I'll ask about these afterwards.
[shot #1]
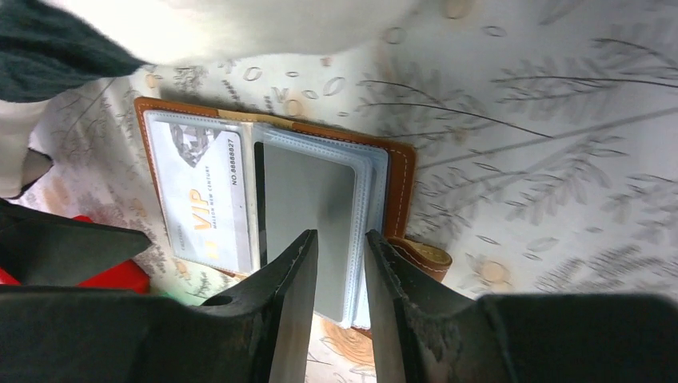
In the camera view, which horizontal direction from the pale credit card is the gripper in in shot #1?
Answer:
Right
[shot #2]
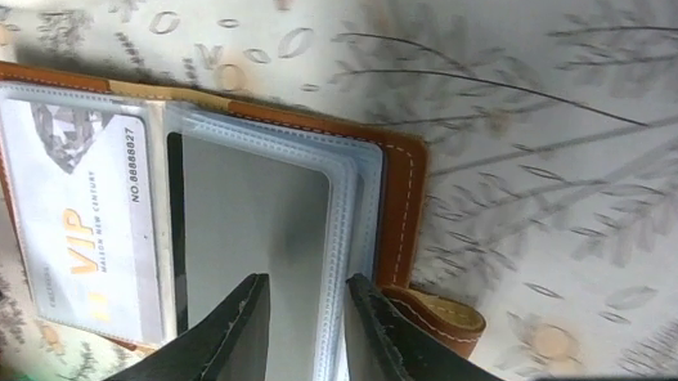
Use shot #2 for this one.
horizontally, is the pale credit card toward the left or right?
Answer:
Left
